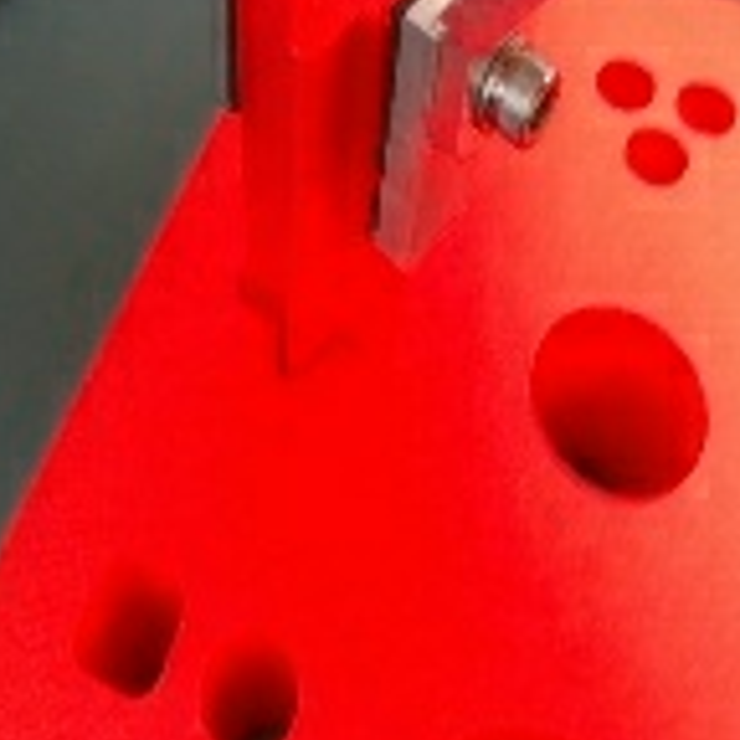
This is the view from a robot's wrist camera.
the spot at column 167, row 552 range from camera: 15.2 centimeters
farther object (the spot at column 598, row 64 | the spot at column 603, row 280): the spot at column 598, row 64
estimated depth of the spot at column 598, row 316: 18.2 centimeters
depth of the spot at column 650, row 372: 18.4 centimeters
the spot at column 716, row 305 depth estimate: 18.2 centimeters
